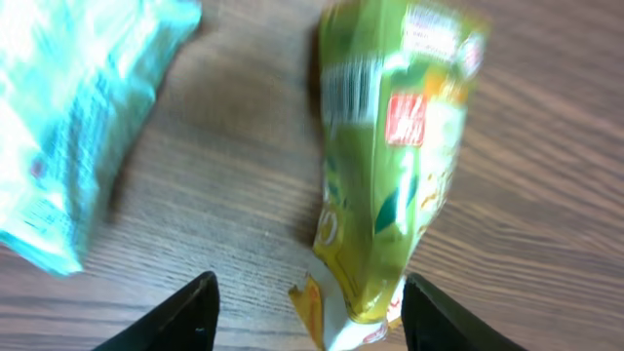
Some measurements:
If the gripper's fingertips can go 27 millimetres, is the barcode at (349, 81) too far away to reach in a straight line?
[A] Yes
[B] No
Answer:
[A]
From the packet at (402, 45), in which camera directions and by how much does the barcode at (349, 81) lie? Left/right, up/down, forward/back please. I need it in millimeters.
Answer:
15 millimetres to the left, 8 millimetres down and 10 millimetres forward
